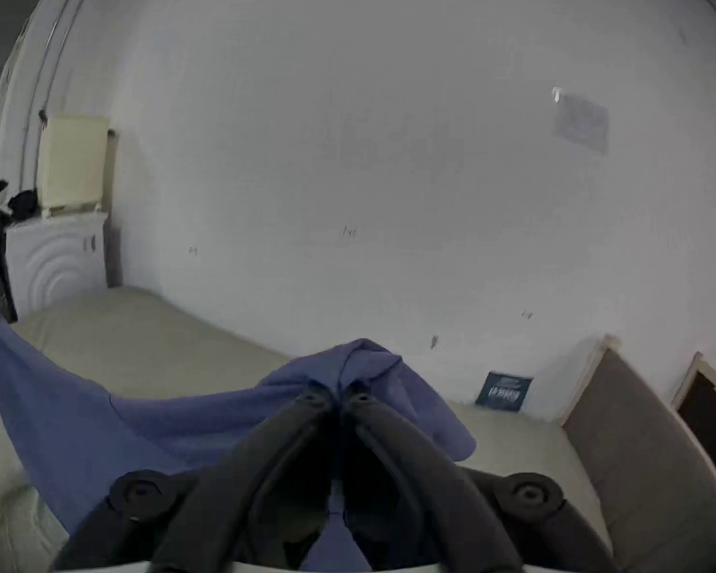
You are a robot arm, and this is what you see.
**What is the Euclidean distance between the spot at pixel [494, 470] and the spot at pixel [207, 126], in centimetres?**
~146.2 centimetres

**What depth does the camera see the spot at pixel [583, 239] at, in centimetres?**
~65.2 centimetres

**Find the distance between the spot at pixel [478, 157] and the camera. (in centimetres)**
~67.0 centimetres

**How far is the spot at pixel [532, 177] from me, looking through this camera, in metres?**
~0.647 metres

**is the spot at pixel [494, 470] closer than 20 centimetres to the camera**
nope

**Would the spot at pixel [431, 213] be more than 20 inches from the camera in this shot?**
yep

